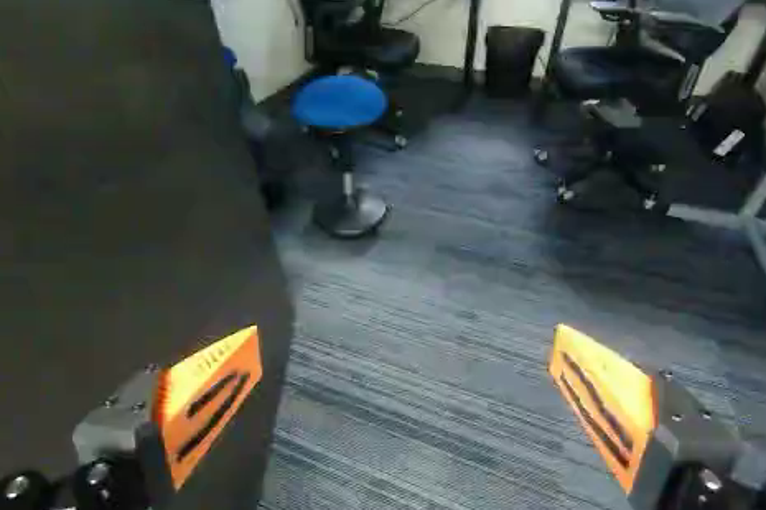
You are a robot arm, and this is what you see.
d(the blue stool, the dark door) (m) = 1.08
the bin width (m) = 0.30
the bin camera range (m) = 2.50
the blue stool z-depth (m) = 1.34
